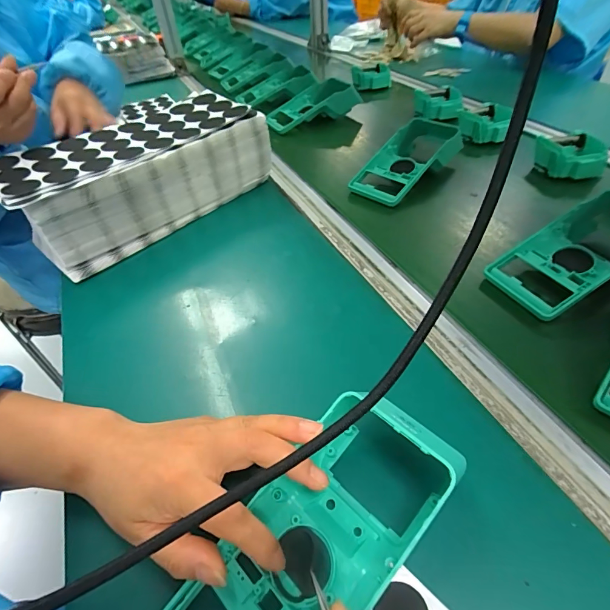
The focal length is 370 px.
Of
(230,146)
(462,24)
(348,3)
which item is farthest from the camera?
(348,3)

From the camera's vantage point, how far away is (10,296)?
2.586ft

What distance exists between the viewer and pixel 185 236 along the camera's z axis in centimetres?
48.4

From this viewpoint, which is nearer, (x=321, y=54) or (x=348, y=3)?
(x=321, y=54)

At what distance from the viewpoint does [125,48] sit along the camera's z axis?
96.2 cm

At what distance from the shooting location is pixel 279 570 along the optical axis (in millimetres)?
209

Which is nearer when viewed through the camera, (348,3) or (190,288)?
(190,288)

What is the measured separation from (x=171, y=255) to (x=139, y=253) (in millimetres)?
37

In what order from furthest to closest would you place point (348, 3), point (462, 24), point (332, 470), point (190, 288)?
1. point (348, 3)
2. point (462, 24)
3. point (190, 288)
4. point (332, 470)

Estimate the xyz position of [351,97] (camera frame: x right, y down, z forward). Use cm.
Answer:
(9.0, -39.8, 72.0)

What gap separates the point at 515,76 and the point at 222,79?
28.76 inches

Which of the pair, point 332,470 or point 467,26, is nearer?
point 332,470

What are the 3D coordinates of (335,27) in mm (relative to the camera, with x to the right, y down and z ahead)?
(130, -1205, 1626)

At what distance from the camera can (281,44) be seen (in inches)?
51.98

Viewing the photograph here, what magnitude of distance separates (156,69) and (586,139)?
1020 millimetres

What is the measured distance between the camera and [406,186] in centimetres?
50.8

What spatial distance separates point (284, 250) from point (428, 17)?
85.4 centimetres

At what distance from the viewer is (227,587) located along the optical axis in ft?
0.663

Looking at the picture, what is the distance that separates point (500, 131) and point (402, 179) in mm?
218

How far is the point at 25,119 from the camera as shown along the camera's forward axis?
420mm

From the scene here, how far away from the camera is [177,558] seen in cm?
19.8

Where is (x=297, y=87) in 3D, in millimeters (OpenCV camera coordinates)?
(-16, -467, 802)

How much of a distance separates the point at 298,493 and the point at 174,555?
0.075 m
